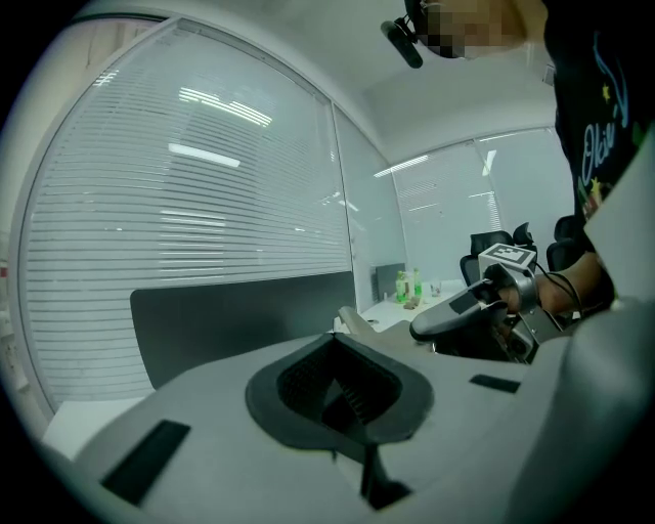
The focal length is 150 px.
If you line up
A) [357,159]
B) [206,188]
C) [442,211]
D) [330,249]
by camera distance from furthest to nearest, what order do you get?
[442,211], [357,159], [330,249], [206,188]

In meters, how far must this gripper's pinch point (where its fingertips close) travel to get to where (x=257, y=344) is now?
0.39

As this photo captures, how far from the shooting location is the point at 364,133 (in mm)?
1357

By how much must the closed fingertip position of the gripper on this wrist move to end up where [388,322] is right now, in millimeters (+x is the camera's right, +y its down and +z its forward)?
(260, 243, 538)

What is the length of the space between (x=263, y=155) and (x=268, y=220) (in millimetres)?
269

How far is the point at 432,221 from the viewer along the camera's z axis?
1617mm

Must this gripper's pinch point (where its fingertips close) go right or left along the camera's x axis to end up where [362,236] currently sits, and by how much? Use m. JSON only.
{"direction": "right", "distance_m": 0.206}

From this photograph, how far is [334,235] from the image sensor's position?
0.76 meters

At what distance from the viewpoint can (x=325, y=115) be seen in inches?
34.46

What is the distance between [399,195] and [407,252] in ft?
2.48

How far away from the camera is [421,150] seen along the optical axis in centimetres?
153.8

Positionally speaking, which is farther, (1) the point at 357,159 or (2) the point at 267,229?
(1) the point at 357,159

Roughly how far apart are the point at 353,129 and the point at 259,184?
4.110ft

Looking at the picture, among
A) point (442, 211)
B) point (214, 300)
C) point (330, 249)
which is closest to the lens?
point (214, 300)

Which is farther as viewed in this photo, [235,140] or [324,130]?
[324,130]

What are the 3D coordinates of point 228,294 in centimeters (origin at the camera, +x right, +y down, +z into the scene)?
(-25.3, 9.1, 34.3)

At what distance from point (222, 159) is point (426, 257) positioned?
78.98 inches

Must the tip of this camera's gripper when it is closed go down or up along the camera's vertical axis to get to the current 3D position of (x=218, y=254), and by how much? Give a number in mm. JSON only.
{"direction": "up", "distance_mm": 64}

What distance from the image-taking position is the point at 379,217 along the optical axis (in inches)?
49.20

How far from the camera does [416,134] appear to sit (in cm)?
154.1

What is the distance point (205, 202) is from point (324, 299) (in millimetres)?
527

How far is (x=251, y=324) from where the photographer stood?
37.5 centimetres

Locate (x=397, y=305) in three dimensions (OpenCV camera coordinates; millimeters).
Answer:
(430, 300, 906)

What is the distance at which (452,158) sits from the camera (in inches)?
54.32

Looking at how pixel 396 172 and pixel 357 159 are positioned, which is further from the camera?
pixel 396 172

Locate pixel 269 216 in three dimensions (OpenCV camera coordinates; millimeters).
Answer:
(-208, -146, 508)

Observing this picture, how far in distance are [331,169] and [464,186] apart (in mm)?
1654
